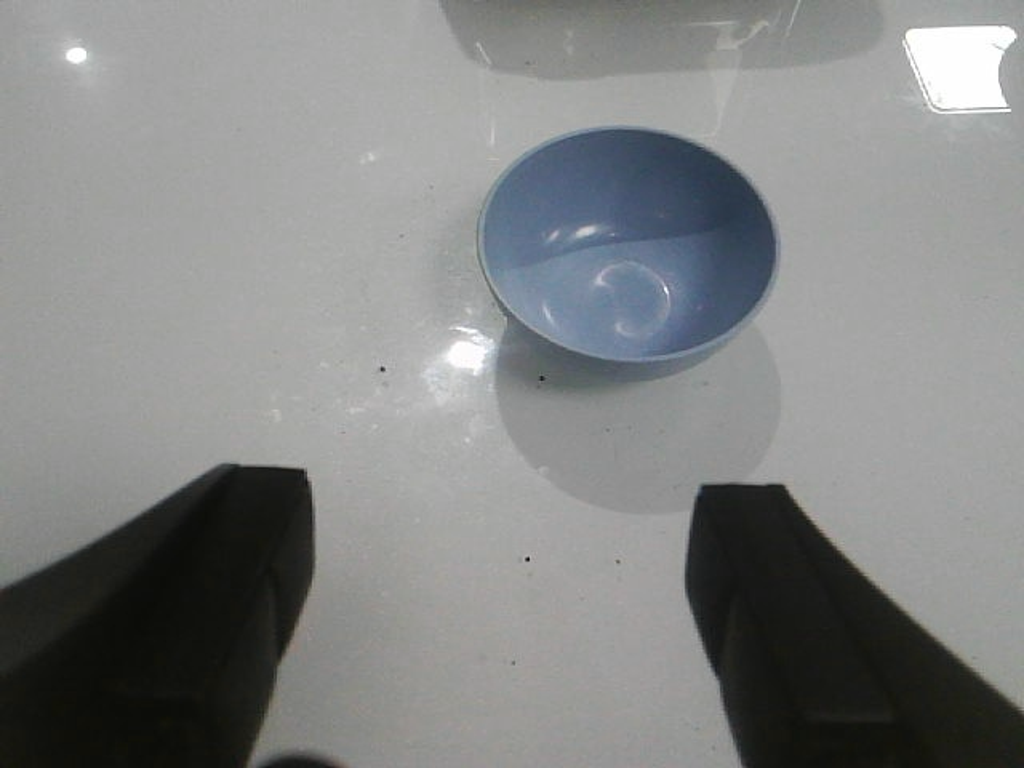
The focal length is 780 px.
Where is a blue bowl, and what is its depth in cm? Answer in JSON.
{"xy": [628, 244], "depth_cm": 41.5}
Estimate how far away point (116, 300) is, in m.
0.409
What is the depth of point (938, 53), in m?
0.491
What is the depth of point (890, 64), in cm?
48.7
